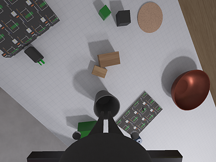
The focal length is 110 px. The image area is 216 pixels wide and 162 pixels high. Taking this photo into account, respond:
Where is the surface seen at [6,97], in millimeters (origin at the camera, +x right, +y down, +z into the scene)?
(-634, 104, 663)

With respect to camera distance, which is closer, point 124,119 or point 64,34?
point 64,34

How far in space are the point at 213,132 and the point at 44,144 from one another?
104.4 cm

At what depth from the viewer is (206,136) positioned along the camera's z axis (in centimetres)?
62.7

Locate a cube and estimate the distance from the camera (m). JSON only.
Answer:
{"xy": [104, 12], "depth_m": 0.343}

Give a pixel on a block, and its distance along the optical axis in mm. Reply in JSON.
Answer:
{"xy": [108, 59], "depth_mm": 362}

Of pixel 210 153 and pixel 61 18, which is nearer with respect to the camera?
pixel 61 18

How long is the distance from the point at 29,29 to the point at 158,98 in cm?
54.8

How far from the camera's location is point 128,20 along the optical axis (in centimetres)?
35.3

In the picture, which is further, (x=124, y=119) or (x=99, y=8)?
(x=124, y=119)

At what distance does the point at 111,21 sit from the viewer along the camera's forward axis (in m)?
0.379

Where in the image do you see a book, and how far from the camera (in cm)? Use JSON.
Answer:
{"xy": [23, 24], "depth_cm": 30.2}

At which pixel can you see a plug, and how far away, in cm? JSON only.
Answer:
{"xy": [34, 54], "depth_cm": 33.2}

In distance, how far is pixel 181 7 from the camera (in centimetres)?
119.9

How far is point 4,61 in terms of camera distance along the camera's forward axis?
342 mm

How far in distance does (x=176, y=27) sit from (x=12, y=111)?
38.08 inches

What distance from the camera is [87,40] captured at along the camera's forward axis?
377mm

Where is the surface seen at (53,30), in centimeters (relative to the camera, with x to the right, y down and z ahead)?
(-18.0, -16.5, 35.0)

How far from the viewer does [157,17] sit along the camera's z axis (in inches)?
15.90

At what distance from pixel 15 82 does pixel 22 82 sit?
22 millimetres

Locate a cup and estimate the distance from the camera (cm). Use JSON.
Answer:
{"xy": [106, 104], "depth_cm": 43.7}

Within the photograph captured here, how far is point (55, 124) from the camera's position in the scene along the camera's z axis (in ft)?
1.396
